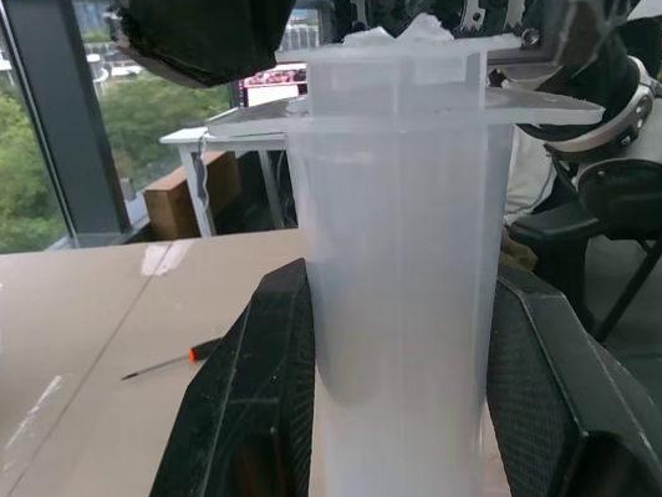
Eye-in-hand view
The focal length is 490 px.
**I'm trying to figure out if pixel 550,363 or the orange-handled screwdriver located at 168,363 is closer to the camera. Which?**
pixel 550,363

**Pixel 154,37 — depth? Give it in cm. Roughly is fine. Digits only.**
10

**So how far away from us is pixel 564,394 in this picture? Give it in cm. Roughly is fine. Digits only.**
6

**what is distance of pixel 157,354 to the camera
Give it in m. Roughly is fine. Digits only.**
0.42

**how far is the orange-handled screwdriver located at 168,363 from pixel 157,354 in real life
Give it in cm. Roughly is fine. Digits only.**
2

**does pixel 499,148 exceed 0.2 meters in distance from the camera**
no

